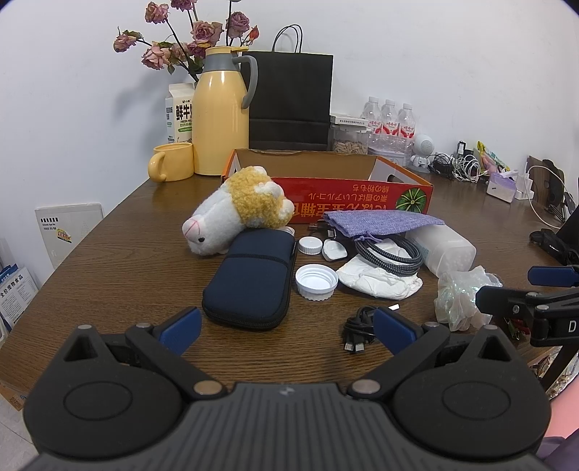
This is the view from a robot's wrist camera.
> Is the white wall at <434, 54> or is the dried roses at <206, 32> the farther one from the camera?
The white wall is the farther one.
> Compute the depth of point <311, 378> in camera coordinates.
Around 17.8 centimetres.
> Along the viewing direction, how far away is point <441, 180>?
Approximately 75.5 centimetres.
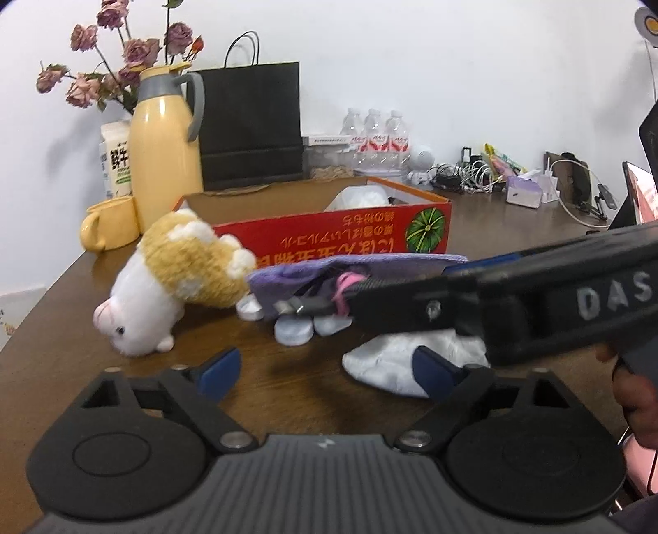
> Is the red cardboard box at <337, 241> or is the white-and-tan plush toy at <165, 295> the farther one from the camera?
The red cardboard box is the farther one.
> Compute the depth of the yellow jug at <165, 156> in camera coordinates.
Around 44.1 centimetres.
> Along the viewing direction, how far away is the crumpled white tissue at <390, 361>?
Approximately 18.2 centimetres.
